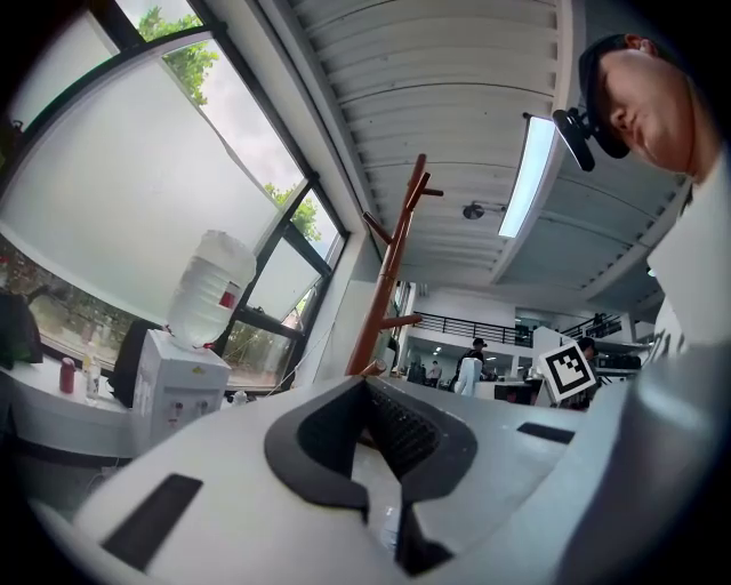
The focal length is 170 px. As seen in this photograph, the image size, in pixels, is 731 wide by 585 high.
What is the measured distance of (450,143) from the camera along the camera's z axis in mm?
1186

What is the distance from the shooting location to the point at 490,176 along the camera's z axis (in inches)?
51.51

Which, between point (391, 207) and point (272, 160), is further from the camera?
point (391, 207)

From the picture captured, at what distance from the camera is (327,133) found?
1226 mm

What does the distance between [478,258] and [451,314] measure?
5955mm

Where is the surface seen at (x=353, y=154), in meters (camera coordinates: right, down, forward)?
(-0.103, -1.400, 1.488)

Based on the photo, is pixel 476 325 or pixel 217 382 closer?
pixel 217 382

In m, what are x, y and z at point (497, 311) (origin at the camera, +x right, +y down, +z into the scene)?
(6.327, 0.917, 6.968)

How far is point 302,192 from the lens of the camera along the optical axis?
145.4 cm

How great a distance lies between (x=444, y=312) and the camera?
7.854 meters

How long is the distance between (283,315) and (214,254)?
46.66 inches

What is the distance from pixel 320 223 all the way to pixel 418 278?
2027mm

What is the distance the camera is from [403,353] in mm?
7074

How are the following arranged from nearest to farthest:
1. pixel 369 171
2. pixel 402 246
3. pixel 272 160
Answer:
pixel 402 246
pixel 272 160
pixel 369 171

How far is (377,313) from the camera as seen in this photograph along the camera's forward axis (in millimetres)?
300

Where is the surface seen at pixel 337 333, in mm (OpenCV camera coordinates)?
(-278, 437, 1797)

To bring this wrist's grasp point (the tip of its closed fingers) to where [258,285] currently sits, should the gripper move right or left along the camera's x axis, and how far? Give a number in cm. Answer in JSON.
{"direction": "left", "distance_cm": 88.8}

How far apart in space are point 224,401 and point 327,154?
7.471 feet

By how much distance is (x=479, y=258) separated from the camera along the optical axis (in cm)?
247.0

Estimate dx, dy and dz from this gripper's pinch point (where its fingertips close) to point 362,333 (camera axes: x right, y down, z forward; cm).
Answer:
(-1.0, 1.7, 18.1)

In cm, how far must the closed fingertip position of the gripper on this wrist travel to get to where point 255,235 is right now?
150.8

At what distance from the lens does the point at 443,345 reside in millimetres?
7271

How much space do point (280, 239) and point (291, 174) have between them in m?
0.661

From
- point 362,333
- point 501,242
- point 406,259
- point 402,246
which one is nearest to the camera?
point 362,333

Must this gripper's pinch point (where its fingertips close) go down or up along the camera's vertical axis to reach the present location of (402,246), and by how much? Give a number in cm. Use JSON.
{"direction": "up", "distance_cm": 15.0}

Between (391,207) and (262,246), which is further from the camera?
(391,207)

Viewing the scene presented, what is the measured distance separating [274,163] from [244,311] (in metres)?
1.274
